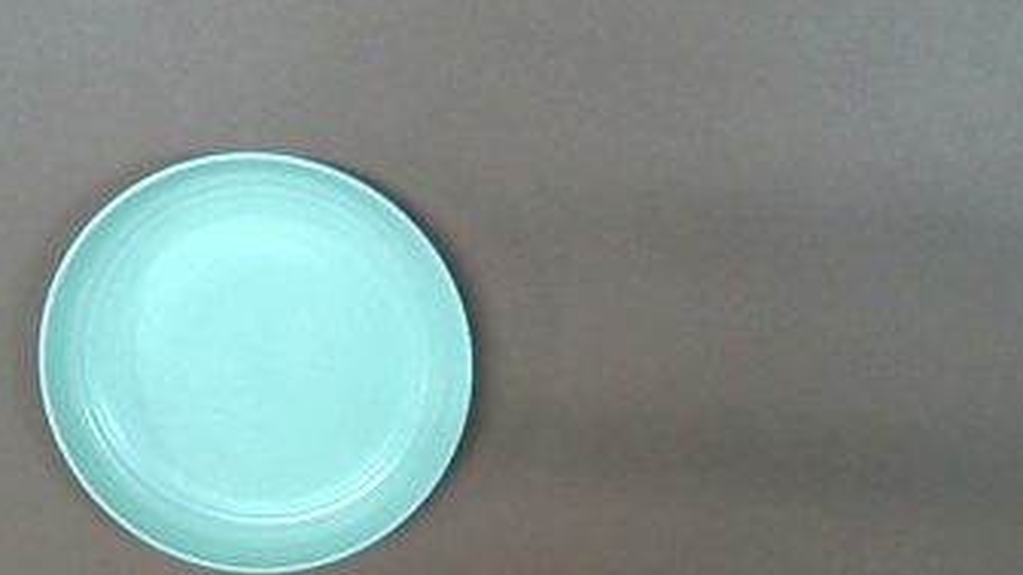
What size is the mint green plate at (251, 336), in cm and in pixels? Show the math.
Actual size ≈ 19.8 cm
Edges: (41, 362), (470, 362)
Apparent size = 470 - 41 = 429 px
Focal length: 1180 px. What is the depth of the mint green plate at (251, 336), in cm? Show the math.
Depth = focal length × actual size / apparent size = 1180 × 19.8 / 429 = 54.5 cm
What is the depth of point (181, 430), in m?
0.571
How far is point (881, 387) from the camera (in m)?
0.573
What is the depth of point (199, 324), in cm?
55.7
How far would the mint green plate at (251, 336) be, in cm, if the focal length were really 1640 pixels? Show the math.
Depth = focal length × actual size / apparent size = 1640 × 19.8 / 429 = 75.7 cm
